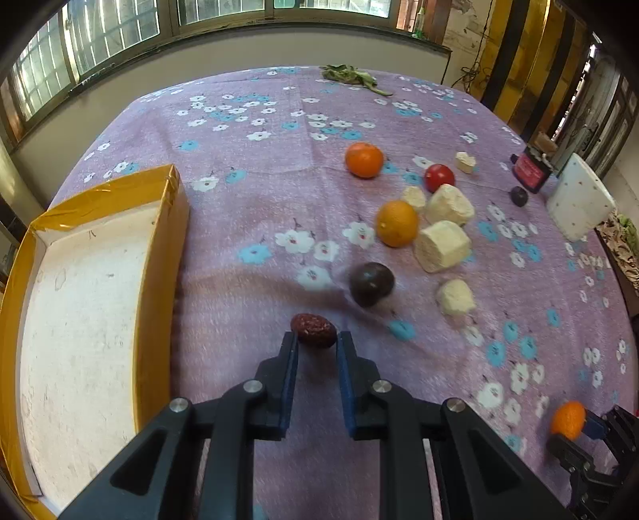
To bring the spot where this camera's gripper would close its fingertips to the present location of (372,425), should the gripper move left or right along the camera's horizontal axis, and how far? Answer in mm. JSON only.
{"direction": "right", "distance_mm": 18}

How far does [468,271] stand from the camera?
6.56 inches

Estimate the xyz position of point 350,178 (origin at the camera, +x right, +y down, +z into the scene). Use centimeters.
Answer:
(3.1, -8.6, 20.7)

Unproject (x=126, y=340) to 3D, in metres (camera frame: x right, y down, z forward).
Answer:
(-0.129, 0.044, 0.126)

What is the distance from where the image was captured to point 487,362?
0.430ft

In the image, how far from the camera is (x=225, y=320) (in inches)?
5.57

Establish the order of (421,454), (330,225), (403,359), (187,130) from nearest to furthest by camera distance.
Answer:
(421,454) < (403,359) < (330,225) < (187,130)

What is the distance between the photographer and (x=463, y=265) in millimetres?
169

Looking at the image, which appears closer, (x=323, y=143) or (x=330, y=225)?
(x=330, y=225)

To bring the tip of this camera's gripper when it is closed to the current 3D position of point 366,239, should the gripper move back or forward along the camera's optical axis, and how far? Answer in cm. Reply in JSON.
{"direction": "forward", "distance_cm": 4.3}

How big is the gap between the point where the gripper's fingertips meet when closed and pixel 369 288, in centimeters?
4.2

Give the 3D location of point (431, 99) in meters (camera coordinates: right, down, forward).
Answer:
(0.238, -0.362, 0.368)

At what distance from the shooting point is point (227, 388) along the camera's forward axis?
0.12 meters

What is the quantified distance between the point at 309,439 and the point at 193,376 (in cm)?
7.5

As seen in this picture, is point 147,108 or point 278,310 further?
point 147,108

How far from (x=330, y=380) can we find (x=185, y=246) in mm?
139

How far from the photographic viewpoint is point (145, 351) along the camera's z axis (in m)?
0.10

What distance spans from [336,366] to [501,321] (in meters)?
0.13

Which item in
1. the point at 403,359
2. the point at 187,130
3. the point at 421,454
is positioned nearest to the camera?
the point at 421,454

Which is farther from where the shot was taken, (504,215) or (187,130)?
(187,130)

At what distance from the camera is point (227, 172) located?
8.12 inches

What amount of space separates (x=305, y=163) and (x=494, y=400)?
250mm

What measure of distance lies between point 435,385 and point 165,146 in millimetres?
363

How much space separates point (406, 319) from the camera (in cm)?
14.7

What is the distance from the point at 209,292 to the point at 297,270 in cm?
6.0

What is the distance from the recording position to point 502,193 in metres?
0.23

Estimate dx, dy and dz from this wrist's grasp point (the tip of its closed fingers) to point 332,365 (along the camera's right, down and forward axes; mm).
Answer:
(10, 16, 2)
